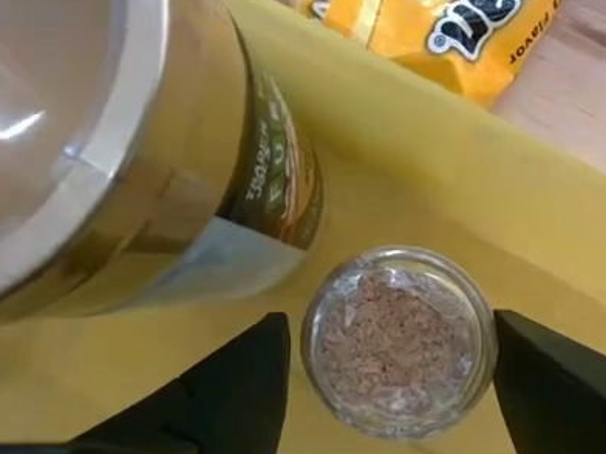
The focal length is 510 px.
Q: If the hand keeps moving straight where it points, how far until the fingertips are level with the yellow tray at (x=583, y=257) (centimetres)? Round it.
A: 4
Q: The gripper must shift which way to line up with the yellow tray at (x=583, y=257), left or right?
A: right
